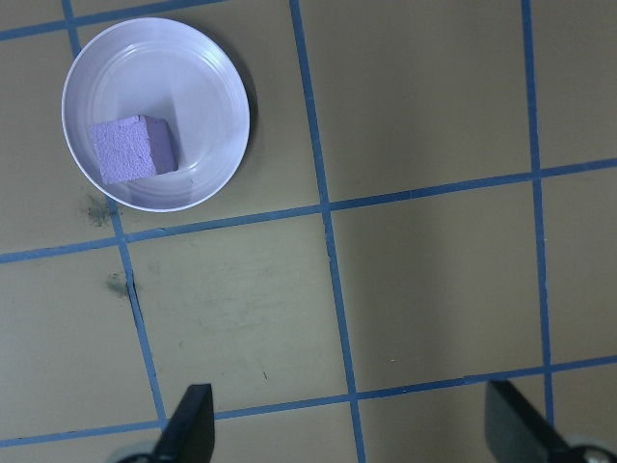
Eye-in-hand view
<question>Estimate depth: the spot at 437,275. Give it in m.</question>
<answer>0.525 m</answer>
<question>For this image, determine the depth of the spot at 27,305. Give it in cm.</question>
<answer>53.4 cm</answer>
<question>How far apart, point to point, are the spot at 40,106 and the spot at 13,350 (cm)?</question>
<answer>29.8 cm</answer>
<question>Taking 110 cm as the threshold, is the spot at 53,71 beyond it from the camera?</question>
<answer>no</answer>
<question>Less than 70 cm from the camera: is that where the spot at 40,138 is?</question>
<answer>yes</answer>
